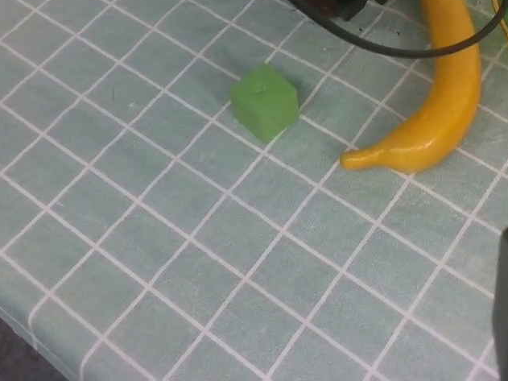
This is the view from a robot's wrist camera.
Prompt: Hey, how wide's the small green cube near (266,104)?
Response: Somewhere near 47 millimeters.

Prompt: Roughly how far is the small green cube near (266,104) from the banana near (423,140) in the actual scene?
Response: Somewhere around 109 millimeters.

Prompt: In this picture, how far from the camera is the banana near (423,140)?
Response: I'd estimate 482 millimeters.

Prompt: How far is the small green cube near (266,104) from where the picture was taken?
Response: The depth is 503 millimeters.

